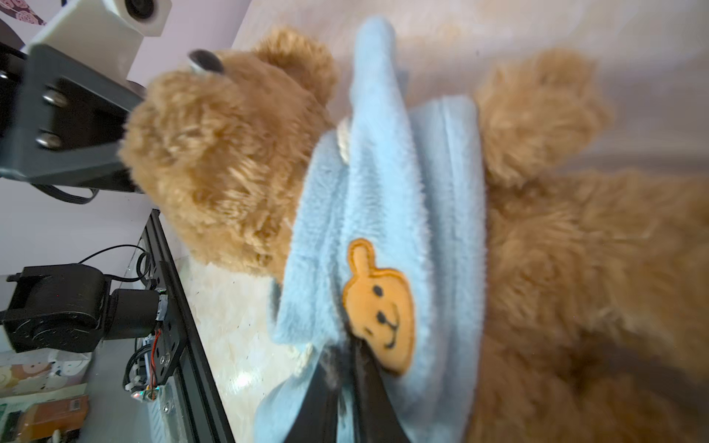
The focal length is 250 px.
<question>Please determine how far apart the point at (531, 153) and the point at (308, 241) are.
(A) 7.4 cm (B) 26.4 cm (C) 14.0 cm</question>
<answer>A</answer>
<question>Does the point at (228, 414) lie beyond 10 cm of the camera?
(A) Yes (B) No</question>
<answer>A</answer>
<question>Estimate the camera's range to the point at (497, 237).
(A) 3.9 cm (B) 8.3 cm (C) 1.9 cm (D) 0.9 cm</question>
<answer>B</answer>
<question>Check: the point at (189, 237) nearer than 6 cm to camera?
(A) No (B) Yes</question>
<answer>A</answer>
